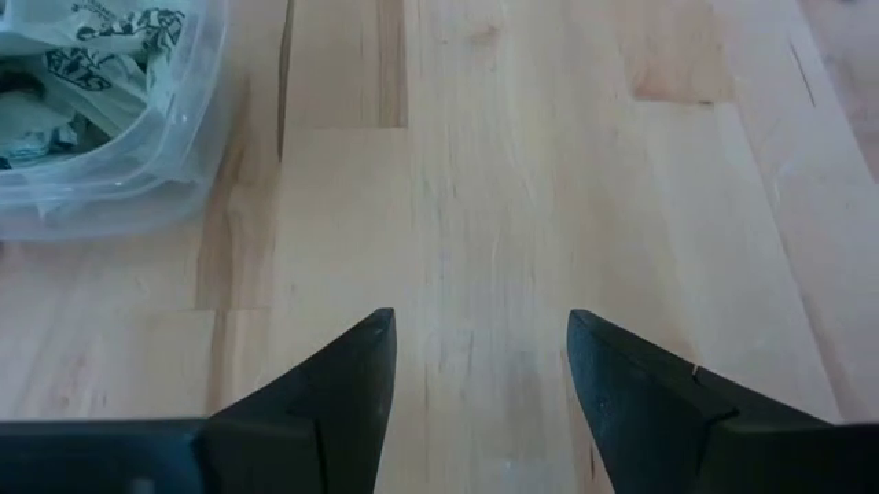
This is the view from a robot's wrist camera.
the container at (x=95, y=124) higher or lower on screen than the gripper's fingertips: higher
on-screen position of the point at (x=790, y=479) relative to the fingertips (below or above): below
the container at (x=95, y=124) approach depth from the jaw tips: 2.9 cm
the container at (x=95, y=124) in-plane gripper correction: left: 10.6 cm, up: 4.7 cm
